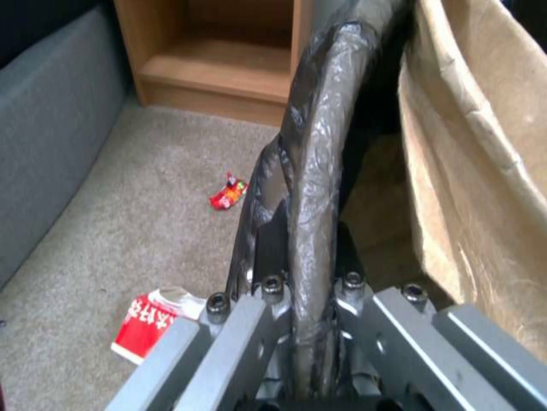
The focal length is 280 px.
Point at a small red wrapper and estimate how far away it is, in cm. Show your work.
Location: (228, 193)
Edge pixels: (217, 209), (239, 179)
Size in the image = √((239 - 217)² + (209 - 179)²) = 37 px
Real size ≈ 7.3 cm
Distance = focal length × real size / size in the image = 280 × 7.3 / 37 = 55.2 cm
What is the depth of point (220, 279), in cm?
45.5
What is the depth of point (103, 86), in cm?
58.4
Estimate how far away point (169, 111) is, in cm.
70.4
